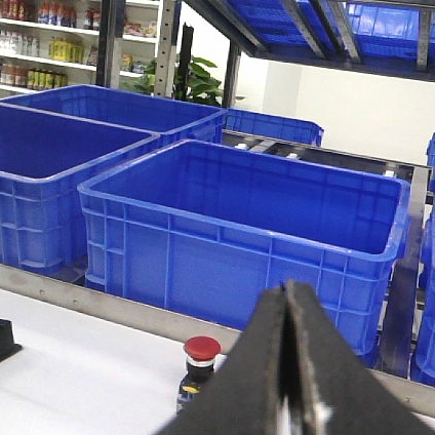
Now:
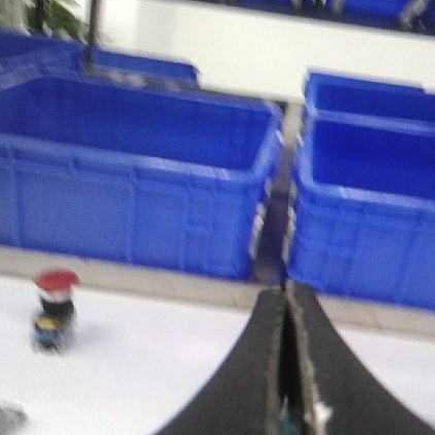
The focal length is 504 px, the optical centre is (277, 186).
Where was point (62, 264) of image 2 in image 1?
[204, 329]
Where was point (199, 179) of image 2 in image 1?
[332, 257]
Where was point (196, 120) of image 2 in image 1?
[325, 190]
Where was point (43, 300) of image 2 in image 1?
[189, 364]
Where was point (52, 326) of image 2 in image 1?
[195, 390]
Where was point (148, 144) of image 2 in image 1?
[278, 210]
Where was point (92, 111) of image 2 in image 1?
[231, 177]
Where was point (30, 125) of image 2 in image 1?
[178, 189]
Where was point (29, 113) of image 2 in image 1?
[178, 178]
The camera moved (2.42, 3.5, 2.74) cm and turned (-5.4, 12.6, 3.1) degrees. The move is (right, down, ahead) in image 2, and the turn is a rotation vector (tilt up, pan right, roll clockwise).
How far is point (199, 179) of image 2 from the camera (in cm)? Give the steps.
In image 1: (332, 257)
Lens distortion: small
Corrected for the turn = (332, 257) rotated by (5.4, -12.6, -3.1) degrees = (223, 209)
Shift in y = 209 - 179 = 30 px
Pixels from centre = 209 - 186 = 23 px
Depth = (focal length * move down - pixels from centre * move ahead) / shift = (504 * 3.5 - 23 * 2.74) / 30 = (1764 - 63.02) / 30 = 1700.98 / 30 = 56.7 cm
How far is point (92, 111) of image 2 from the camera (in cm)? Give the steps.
In image 1: (231, 177)
Lens distortion: small
Corrected for the turn = (231, 177) rotated by (5.4, -12.6, -3.1) degrees = (113, 133)
Shift in y = 133 - 111 = 22 px
Pixels from centre = 133 - 186 = -53 px
Depth = (focal length * move down - pixels from centre * move ahead) / shift = (504 * 3.5 - (-53) * 2.74) / 22 = (1764 - (-145.22)) / 22 = 1909.22 / 22 = 86.8 cm
